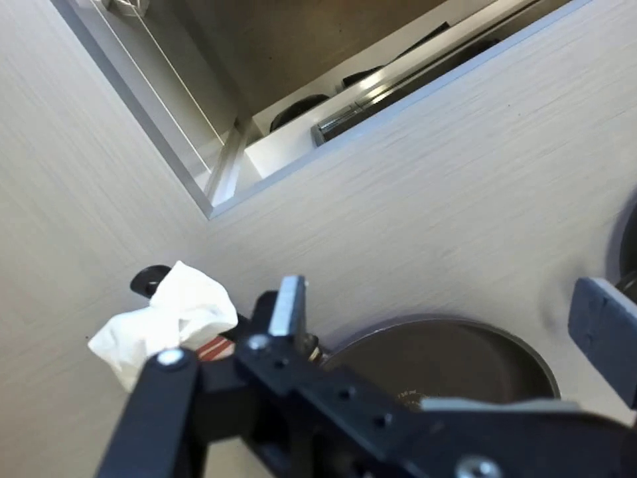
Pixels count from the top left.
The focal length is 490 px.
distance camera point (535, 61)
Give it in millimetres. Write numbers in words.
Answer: four hundred forty-eight millimetres
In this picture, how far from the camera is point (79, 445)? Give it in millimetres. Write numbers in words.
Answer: five hundred sixty-eight millimetres
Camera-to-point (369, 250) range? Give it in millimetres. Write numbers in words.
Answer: five hundred eight millimetres
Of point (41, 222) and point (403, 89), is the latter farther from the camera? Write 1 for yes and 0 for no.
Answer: 1
